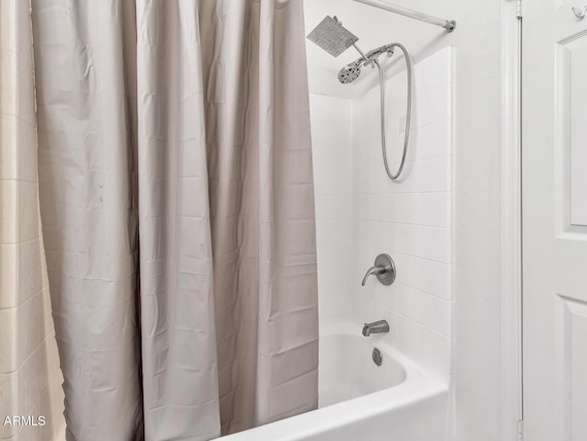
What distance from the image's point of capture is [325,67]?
185 cm

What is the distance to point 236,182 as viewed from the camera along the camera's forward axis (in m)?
1.00

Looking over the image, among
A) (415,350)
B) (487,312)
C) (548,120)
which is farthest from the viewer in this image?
(415,350)

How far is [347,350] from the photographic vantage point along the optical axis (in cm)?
177

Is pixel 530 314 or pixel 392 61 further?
pixel 392 61

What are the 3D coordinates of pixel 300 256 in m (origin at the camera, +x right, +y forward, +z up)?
(0.02, 1.01, -0.11)

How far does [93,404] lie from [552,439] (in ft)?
3.94

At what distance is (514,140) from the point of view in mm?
969

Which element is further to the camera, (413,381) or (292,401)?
(413,381)

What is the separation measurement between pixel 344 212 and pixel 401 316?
0.68m

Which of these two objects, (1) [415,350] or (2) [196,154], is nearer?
(2) [196,154]

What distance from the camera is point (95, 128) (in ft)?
2.70

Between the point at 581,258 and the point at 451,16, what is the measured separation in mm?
916

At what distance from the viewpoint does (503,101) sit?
3.22ft

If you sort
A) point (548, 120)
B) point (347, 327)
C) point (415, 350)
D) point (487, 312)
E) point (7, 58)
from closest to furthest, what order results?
point (7, 58), point (548, 120), point (487, 312), point (415, 350), point (347, 327)

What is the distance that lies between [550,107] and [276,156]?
0.76 meters

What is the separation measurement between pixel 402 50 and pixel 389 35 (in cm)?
27

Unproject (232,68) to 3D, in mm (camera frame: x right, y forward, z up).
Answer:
(-171, 944, 428)

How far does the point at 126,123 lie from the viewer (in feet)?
2.89

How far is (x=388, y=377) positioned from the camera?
142 centimetres

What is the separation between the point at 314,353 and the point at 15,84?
1003 millimetres

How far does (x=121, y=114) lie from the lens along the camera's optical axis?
831 millimetres

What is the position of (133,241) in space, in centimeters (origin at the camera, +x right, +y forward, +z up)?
(-42, 89, -5)
